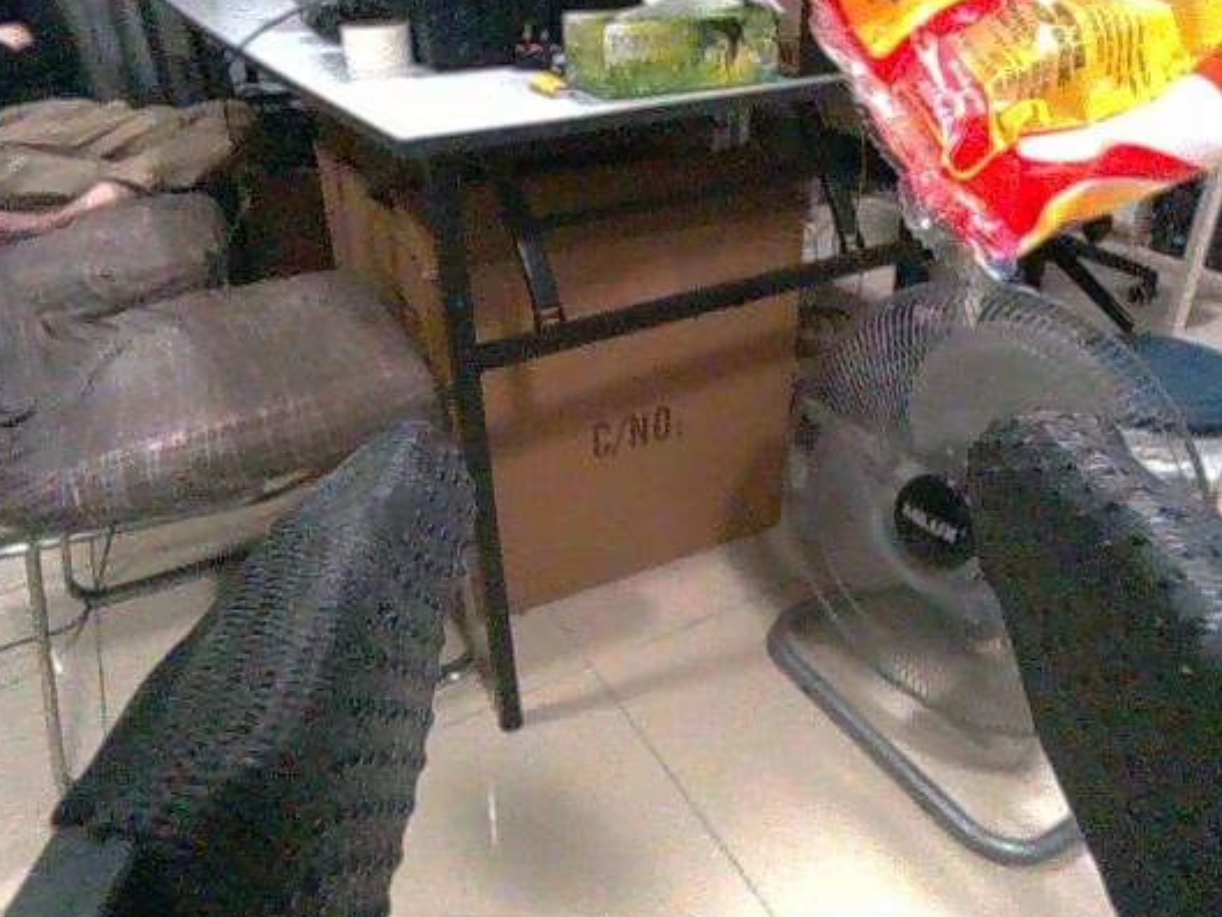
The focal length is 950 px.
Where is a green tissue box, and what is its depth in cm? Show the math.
Pixel: (620, 58)
Endpoints: (567, 56), (777, 48)
Span in pixels = √((777 - 567)² + (56 - 48)²) = 210 px
True span ≈ 20.6 cm
Distance = focal length · true span / span in pixels = 950 · 20.6 / 210 = 93.2 cm
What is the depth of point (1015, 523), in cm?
9.1
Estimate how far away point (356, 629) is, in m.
0.070
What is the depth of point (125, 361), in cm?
106.6
